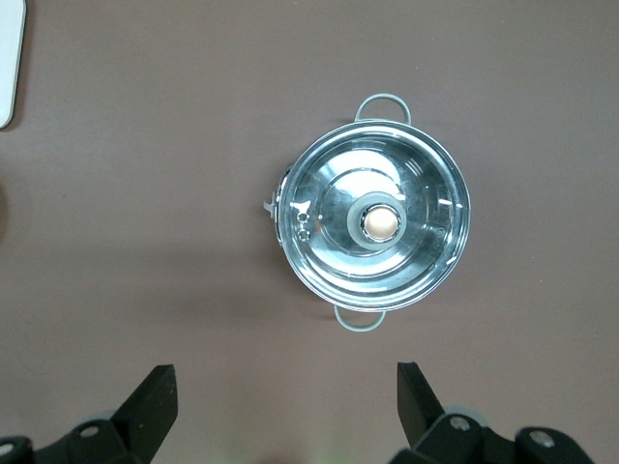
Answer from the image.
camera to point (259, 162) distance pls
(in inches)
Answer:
23.2 inches or so.
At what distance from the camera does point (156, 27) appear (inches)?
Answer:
I'd estimate 22.2 inches.
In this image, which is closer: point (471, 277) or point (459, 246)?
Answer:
Point (459, 246) is nearer the lens.
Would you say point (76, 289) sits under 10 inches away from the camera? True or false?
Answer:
False.
